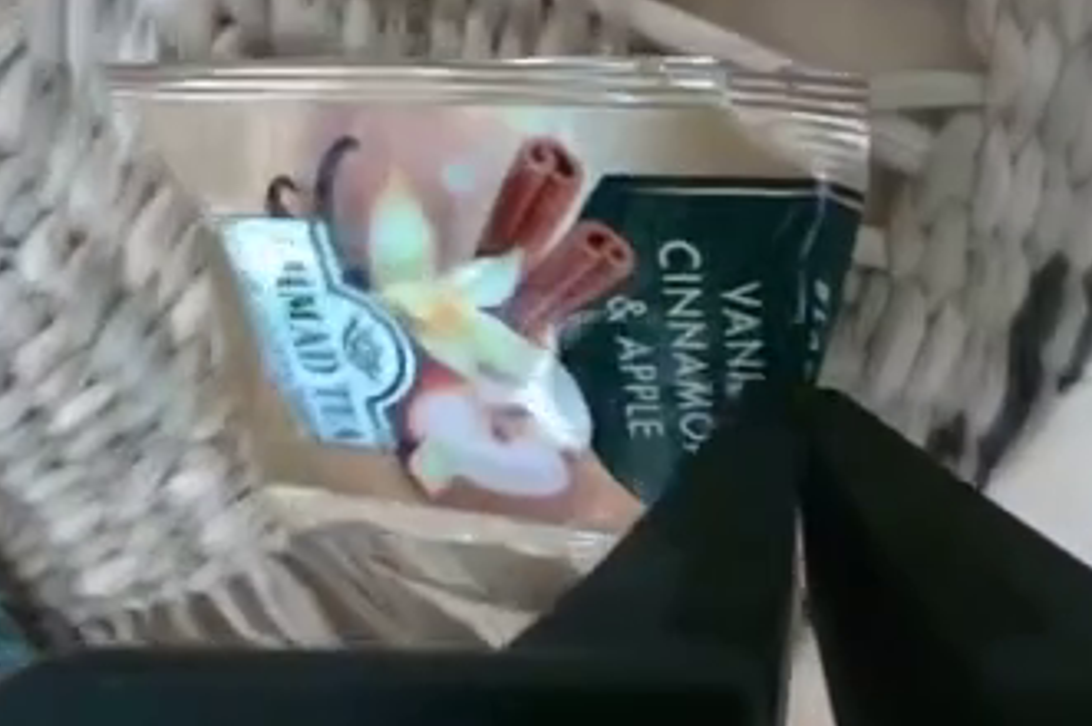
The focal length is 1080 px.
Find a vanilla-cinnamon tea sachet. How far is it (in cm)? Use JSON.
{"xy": [536, 242], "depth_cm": 10.9}
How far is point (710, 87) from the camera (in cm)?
9.9
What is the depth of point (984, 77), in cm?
11.0
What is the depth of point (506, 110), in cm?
10.3
